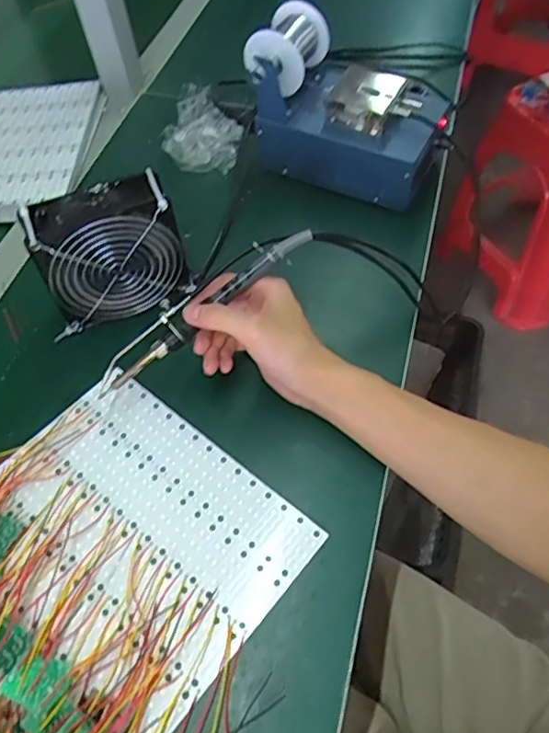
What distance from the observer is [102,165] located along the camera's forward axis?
69.7 cm

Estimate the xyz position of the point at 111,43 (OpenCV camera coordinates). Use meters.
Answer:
(-0.196, -0.389, 0.718)

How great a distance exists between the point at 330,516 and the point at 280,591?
0.217 feet

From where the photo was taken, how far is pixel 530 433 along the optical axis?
1.431 meters

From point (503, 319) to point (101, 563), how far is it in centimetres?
129.7

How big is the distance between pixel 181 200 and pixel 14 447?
32.4 centimetres

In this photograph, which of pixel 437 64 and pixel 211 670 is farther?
pixel 437 64

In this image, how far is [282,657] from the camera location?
1.297 ft

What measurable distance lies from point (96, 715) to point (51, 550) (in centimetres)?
12.1

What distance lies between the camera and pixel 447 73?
0.766 metres

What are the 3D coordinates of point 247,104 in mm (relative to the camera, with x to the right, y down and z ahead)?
(-32, -315, 712)

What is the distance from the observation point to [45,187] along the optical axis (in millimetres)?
660

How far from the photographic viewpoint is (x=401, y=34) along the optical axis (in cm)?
114.0

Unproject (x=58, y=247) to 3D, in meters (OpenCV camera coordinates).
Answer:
(-0.173, -0.095, 0.478)

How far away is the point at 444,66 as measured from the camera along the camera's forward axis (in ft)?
2.552

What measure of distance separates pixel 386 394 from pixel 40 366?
0.311m

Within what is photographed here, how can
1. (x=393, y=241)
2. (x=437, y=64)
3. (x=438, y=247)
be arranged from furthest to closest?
(x=438, y=247) > (x=437, y=64) > (x=393, y=241)

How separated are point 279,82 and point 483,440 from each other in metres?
0.416

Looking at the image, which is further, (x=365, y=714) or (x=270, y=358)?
(x=365, y=714)

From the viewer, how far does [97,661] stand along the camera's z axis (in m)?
0.397

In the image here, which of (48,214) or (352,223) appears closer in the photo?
(48,214)

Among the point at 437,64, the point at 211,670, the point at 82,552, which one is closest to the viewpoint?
the point at 211,670

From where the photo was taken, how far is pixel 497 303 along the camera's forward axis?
1.428 metres
